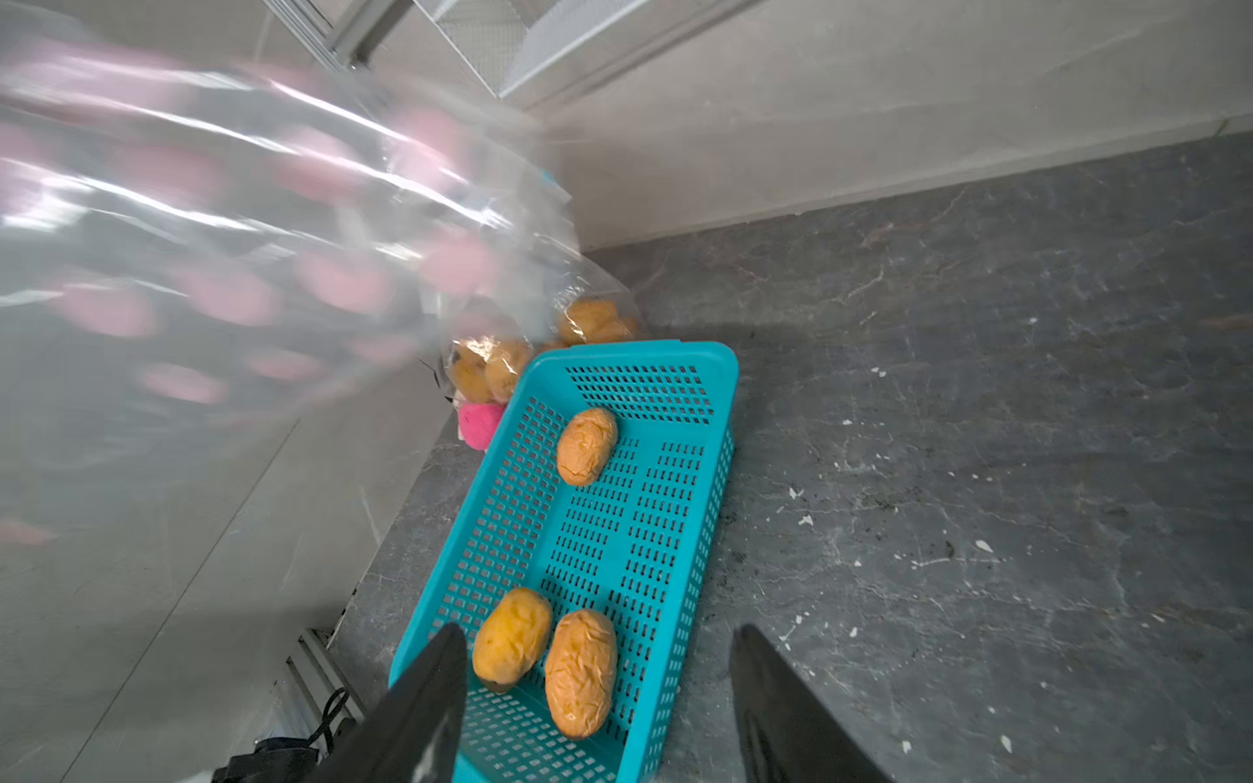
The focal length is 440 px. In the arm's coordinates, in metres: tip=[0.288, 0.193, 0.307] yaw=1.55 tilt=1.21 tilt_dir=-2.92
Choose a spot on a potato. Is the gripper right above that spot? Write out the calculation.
Potato: at (581, 670)
Spot straight below the gripper: (842, 732)
Error right in the picture ≈ -0.179 m
Error up in the picture ≈ 0.039 m
Picture right, in the arm's axes = (cos(yaw), sin(yaw)) = (cos(1.55), sin(1.55)) = (0.021, 1.000)
Picture up, in the arm's axes = (-sin(yaw), cos(yaw)) = (-1.000, 0.021)
Move = error right * picture right + error up * picture up = -0.179 * (0.021, 1.000) + 0.039 * (-1.000, 0.021) = (-0.043, -0.178) m
Target = tip + move = (0.288, 0.193) + (-0.043, -0.178) = (0.245, 0.015) m
Distance to move = sqrt((-0.043)^2 + (-0.178)^2) = 0.183 m
Lined up (within 0.02 m)? 0.183 >= 0.02, so no
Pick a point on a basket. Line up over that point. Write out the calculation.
Basket: at (607, 545)
Spot straight below the gripper: (842, 732)
Error right in the picture ≈ -0.181 m
Error up in the picture ≈ 0.151 m
Picture right, in the arm's axes = (cos(yaw), sin(yaw)) = (cos(1.55), sin(1.55)) = (0.021, 1.000)
Picture up, in the arm's axes = (-sin(yaw), cos(yaw)) = (-1.000, 0.021)
Move = error right * picture right + error up * picture up = -0.181 * (0.021, 1.000) + 0.151 * (-1.000, 0.021) = (-0.155, -0.178) m
Target = tip + move = (0.288, 0.193) + (-0.155, -0.178) = (0.133, 0.015) m
Distance to move = sqrt((-0.155)^2 + (-0.178)^2) = 0.236 m
Lined up already (within 0.02 m)? 0.236 >= 0.02, so no
